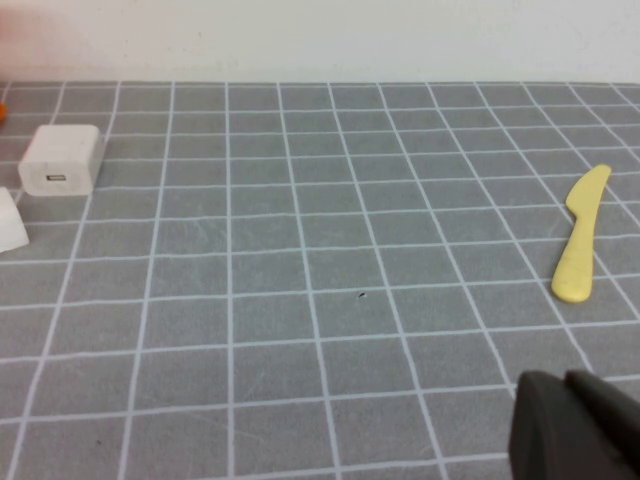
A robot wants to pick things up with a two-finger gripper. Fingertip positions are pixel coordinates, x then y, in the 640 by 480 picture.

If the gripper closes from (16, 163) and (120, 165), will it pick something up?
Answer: Yes

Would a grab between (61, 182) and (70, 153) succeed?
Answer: No

